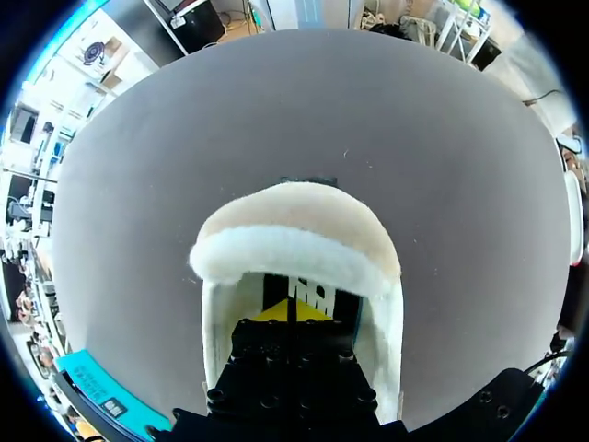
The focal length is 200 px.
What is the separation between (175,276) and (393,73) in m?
0.33

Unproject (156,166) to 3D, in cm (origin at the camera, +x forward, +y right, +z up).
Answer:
(17.8, -15.8, 6.9)

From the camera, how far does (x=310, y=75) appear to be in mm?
163

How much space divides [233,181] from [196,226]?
5.4 centimetres

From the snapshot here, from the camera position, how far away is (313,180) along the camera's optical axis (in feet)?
0.50

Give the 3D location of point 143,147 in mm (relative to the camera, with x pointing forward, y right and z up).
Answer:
(186, -199, 104)

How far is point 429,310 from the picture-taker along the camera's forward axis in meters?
0.13

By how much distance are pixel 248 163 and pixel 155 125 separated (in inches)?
6.67

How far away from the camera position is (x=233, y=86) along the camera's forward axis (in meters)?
0.17

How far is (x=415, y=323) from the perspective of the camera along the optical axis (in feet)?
0.43

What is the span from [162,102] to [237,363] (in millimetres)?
314

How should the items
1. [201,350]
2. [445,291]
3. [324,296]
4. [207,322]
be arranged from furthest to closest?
[201,350]
[445,291]
[324,296]
[207,322]

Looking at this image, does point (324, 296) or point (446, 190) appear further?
point (446, 190)

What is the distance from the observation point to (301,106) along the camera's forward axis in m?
0.16

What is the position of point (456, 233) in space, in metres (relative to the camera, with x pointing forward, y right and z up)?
(0.131, 0.149, -0.007)

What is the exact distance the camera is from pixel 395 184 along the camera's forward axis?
14.3 centimetres

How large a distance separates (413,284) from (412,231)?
0.04 metres

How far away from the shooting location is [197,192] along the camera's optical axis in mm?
166

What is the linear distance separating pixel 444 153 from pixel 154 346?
1.295ft

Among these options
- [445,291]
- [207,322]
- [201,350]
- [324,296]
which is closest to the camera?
[207,322]

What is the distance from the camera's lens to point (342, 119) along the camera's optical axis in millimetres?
154

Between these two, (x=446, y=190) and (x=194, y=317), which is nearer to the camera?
(x=446, y=190)
